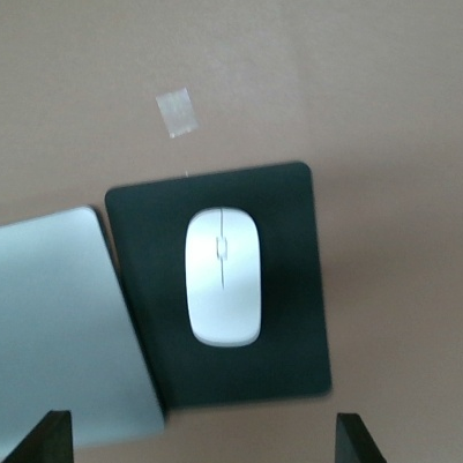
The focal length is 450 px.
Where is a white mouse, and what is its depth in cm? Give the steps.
Location: (223, 248)
Edge pixels: (222, 208), (222, 345)
Span in pixels = 345 - 208 = 137 px
Actual span ≈ 11.3 cm
Distance = focal length · actual span / span in pixels = 450 · 11.3 / 137 = 37.1 cm
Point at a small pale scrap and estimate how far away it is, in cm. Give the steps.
Location: (174, 104)
Edge pixels: (171, 93), (184, 133)
Span in pixels = √((184 - 171)² + (133 - 93)²) = 42 px
Actual span ≈ 3.0 cm
Distance = focal length · actual span / span in pixels = 450 · 3.0 / 42 = 32.1 cm
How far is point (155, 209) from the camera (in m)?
0.352
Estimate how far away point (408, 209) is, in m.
0.345
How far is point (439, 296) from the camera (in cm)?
36.4
